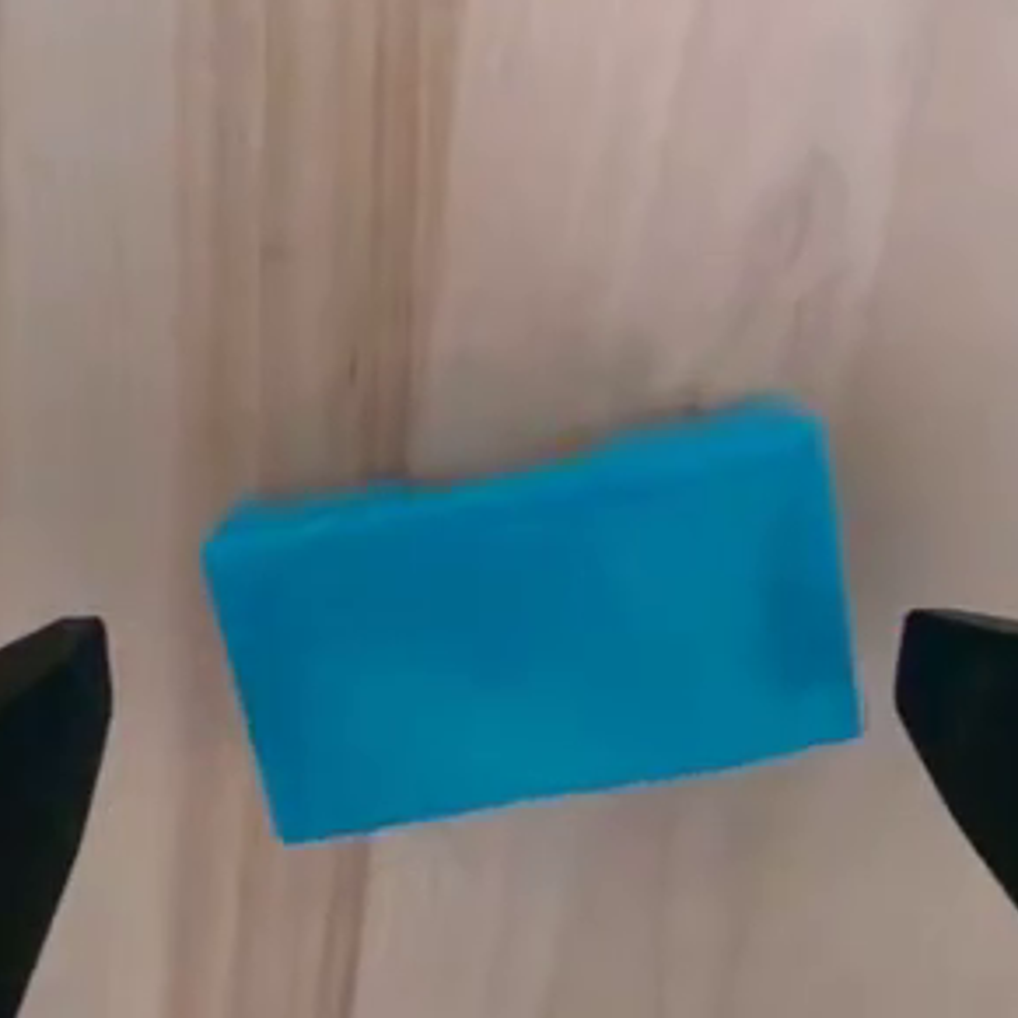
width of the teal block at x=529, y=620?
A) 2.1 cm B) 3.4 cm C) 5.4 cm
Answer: B)
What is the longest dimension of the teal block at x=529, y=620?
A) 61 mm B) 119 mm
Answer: A)
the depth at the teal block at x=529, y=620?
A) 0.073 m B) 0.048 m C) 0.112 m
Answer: C)
